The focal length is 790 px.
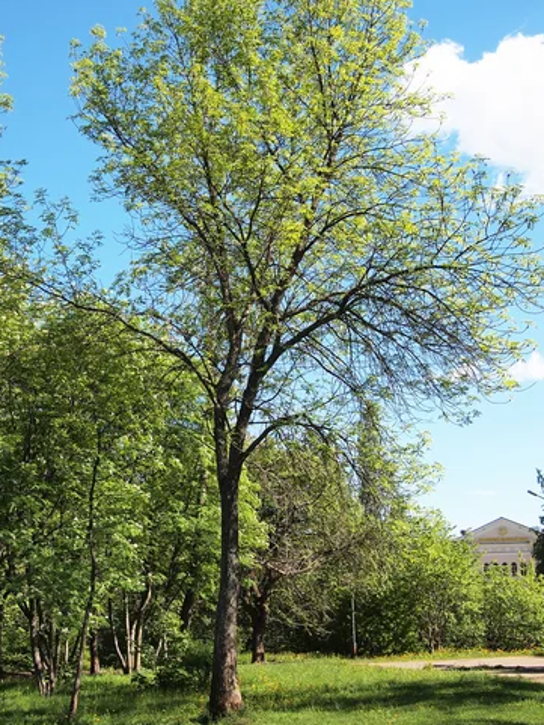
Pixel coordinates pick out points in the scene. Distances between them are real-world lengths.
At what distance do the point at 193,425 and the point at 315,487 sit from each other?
6.38m

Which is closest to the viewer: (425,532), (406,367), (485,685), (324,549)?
(406,367)

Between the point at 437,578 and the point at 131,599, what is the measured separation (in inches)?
558

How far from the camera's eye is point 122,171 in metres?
15.0

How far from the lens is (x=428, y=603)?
1446 inches

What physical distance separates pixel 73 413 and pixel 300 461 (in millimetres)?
5818

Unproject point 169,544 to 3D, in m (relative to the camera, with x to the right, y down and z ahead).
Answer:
(-3.11, 5.52, 24.15)

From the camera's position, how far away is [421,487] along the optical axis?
749 inches

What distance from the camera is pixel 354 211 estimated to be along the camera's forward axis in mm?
14561

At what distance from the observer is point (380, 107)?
598 inches

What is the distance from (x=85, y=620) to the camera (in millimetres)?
15643

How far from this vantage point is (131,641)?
89.6ft

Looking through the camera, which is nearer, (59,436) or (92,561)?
(92,561)

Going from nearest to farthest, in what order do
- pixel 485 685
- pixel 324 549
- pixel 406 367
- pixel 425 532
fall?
pixel 406 367 → pixel 485 685 → pixel 324 549 → pixel 425 532

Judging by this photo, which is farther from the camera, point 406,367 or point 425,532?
point 425,532

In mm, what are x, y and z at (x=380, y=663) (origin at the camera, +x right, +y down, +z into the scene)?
(3777, 10492, 28063)

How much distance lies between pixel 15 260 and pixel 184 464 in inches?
359

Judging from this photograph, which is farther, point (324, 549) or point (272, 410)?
point (324, 549)

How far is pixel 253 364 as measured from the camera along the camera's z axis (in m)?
15.9

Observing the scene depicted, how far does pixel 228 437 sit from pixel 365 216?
487 cm

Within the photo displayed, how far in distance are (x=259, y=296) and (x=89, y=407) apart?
18.8 ft

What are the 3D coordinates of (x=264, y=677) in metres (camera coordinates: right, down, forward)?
(-0.19, 7.84, 20.03)

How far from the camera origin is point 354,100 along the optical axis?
50.2 feet
